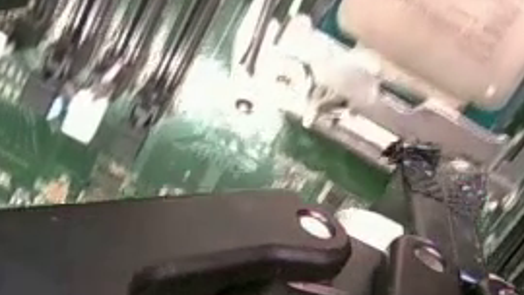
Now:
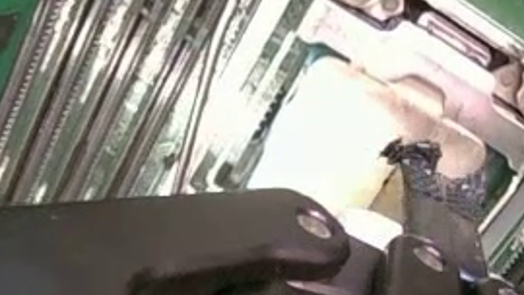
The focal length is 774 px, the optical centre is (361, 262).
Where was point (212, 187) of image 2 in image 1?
[293, 21]
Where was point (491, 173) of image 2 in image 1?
out of view
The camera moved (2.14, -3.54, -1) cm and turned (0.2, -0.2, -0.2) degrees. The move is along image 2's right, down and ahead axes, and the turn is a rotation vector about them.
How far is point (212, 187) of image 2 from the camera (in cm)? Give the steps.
In image 1: (293, 21)
Lens distortion: small
Without the rotation = (293, 21) rotated by (-0.2, 0.2, 0.2) degrees = (297, 24)
Disparity in y = 24 - 187 = -163 px
Pixels from centre = 24 - 262 = -238 px
Depth = (focal length * move down - pixels from centre * move ahead) / disparity = (774 * (-3.54) - (-238) * (-1)) / (-163) = (-2739.96 - 238) / (-163) = -2977.96 / (-163) = 18.3 cm
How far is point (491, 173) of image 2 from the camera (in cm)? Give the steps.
In image 1: out of view, so can't triangulate
Depth: about 17.3 cm
